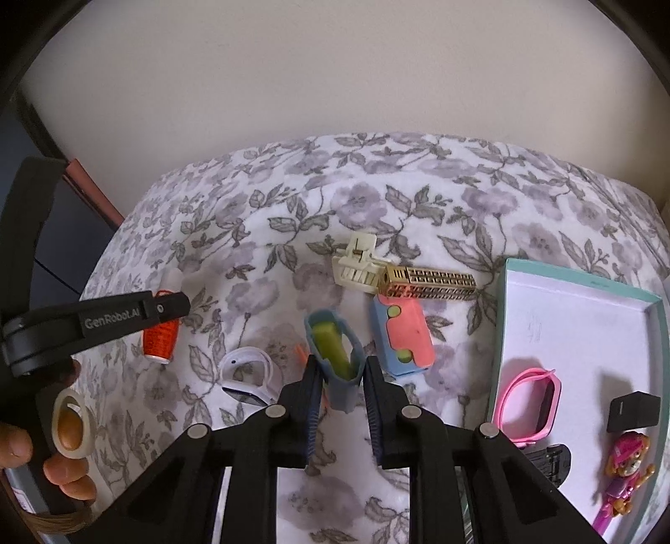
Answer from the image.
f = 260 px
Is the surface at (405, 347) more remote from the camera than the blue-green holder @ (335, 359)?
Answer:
yes
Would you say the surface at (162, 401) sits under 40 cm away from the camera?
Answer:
yes
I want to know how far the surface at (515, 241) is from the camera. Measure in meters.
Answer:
about 0.216 m
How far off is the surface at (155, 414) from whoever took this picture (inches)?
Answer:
about 8.8 in
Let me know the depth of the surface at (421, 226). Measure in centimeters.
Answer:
about 25.3 cm
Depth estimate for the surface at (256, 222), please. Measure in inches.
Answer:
about 12.8 in
